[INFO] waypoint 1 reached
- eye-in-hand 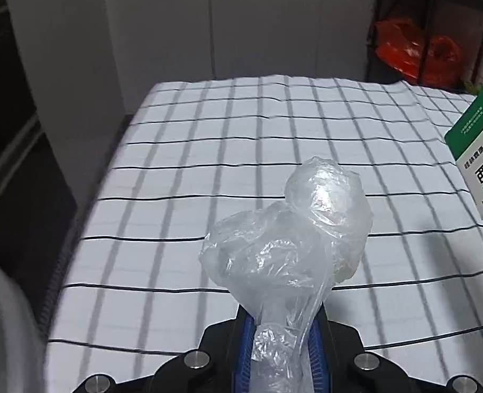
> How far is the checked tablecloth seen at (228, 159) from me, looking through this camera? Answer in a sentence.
In this image, the depth of the checked tablecloth seen at (228, 159) is roughly 12.8 inches.
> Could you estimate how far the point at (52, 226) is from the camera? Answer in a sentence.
The point at (52, 226) appears at a camera distance of 25.6 inches.
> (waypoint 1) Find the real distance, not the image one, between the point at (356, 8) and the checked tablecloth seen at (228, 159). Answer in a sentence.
The 3D distance between the point at (356, 8) and the checked tablecloth seen at (228, 159) comes to 34.4 inches.
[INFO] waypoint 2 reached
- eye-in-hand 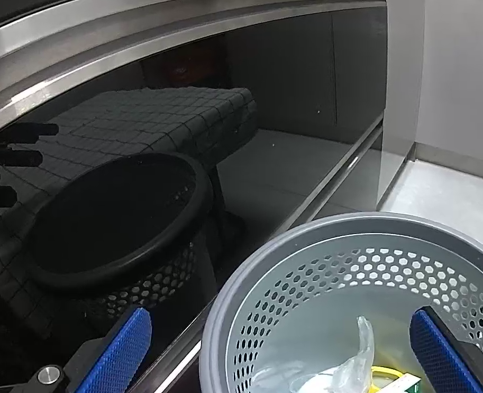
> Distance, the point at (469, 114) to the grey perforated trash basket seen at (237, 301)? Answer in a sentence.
A straight line from the point at (469, 114) to the grey perforated trash basket seen at (237, 301) would be 43.4 inches long.
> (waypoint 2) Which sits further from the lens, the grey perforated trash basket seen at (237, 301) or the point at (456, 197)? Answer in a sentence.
Between the point at (456, 197) and the grey perforated trash basket seen at (237, 301), the more distant from the lens is the point at (456, 197).
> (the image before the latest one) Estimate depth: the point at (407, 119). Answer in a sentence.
The estimated depth of the point at (407, 119) from the camera is 14.8 inches.
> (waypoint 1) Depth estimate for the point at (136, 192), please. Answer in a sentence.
The depth of the point at (136, 192) is 11.6 inches.
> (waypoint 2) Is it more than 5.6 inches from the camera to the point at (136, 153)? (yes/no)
Yes
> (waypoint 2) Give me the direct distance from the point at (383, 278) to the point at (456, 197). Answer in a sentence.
Measured point to point, the point at (383, 278) and the point at (456, 197) are 33.9 inches apart.
